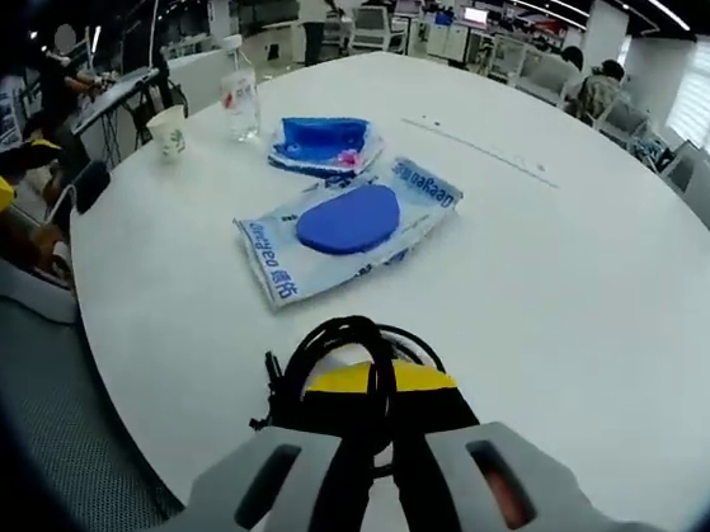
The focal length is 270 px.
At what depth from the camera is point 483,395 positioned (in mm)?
167

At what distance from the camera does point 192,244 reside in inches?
10.00

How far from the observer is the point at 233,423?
157mm

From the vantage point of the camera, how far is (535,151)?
1.246ft

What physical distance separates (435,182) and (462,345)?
0.17 m

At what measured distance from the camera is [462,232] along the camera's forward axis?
10.23 inches

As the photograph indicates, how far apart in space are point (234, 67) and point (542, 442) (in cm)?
55.1

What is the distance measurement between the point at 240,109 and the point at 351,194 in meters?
0.24

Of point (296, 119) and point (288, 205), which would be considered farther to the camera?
point (296, 119)

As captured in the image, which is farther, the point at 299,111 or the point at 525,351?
the point at 299,111

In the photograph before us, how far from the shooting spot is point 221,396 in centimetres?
16.9

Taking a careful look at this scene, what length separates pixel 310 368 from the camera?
17.0 centimetres

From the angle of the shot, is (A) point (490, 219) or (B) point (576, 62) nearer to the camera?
(A) point (490, 219)

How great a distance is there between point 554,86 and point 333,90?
2.03 meters

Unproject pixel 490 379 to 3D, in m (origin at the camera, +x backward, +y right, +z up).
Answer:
(-0.174, 0.101, -0.089)

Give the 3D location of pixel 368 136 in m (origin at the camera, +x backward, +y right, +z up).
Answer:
(-0.306, 0.015, 0.160)

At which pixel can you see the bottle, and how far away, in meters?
(234, 74), 0.285 meters

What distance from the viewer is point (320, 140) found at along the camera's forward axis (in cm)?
32.4

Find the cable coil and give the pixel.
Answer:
(334, 343)

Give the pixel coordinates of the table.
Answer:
[581,293]

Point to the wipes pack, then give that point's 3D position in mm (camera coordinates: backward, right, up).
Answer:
(346, 230), at (-248, -8, 33)

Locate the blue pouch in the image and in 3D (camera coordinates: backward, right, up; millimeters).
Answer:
(321, 142), at (-326, -46, 161)
